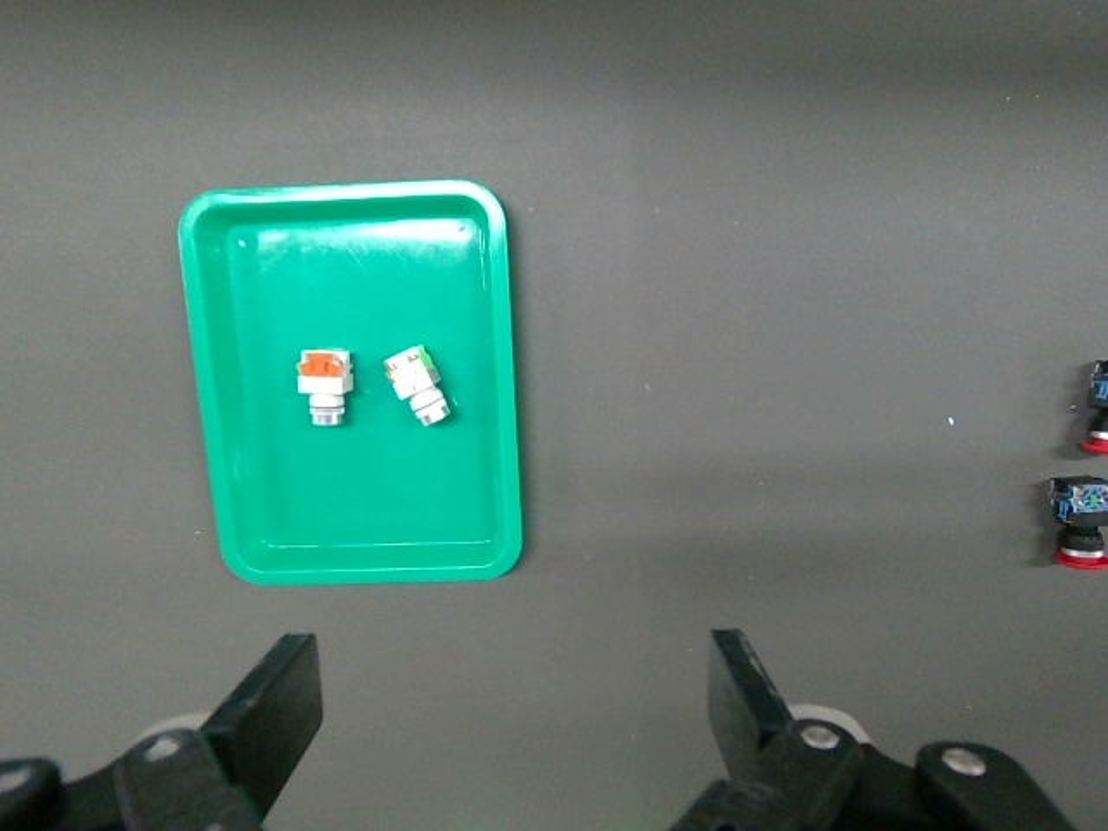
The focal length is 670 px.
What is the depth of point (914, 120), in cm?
53.0
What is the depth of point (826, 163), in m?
0.538
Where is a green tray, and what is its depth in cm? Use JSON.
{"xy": [367, 269], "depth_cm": 56.3}
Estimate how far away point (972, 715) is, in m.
0.621
